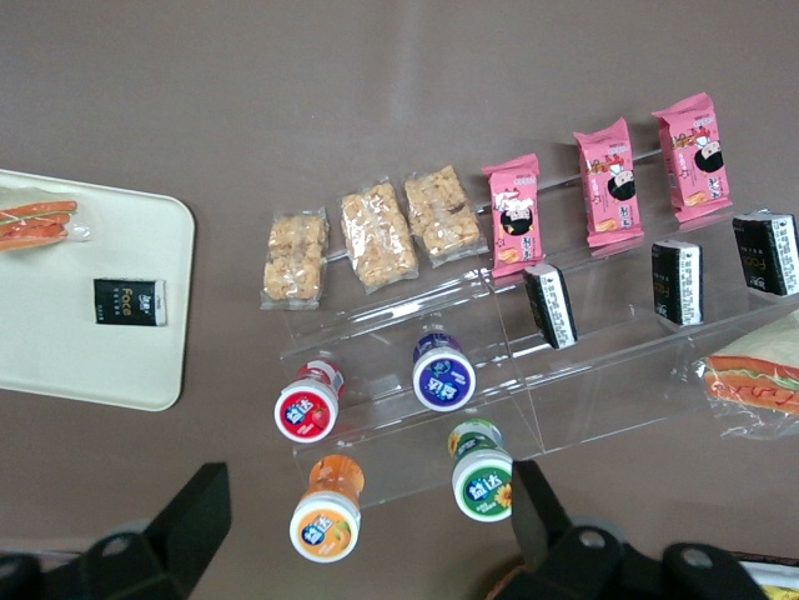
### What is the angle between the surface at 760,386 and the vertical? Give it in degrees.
29°

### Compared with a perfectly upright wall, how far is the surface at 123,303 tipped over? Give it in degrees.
89°

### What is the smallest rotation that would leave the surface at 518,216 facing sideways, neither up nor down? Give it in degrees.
89°

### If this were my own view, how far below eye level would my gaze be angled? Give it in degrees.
81°

